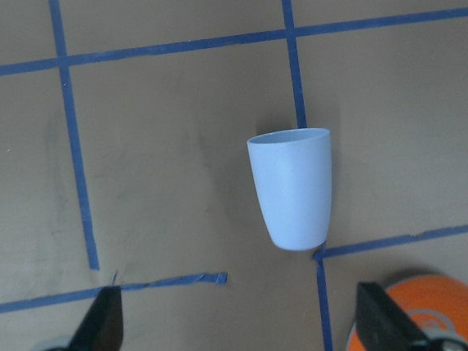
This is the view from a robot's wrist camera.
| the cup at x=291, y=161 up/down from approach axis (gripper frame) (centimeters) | 3.6 up |
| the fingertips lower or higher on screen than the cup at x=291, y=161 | lower |
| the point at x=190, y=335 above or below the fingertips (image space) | below |
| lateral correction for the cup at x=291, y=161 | right |
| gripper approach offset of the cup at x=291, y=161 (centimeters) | 17.2 |
